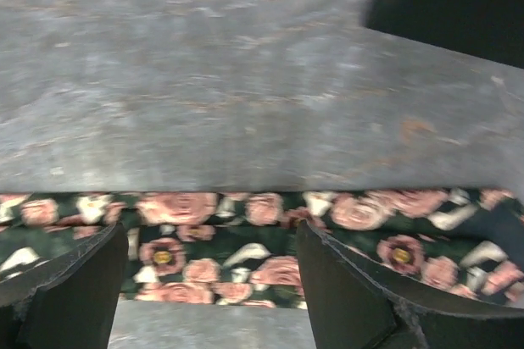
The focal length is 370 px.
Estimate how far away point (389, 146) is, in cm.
21.3
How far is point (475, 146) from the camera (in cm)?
21.2
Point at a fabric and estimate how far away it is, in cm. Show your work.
Position in the image: (212, 240)
Opposite edges: (207, 193), (208, 303)
Size in pixels = √((208 − 207)² + (303 − 193)²) = 110 px
True size ≈ 6.6 cm
Distance from the camera = focal length × true size ÷ size in pixels = 370 × 6.6 ÷ 110 = 22.2 cm
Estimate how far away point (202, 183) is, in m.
0.219
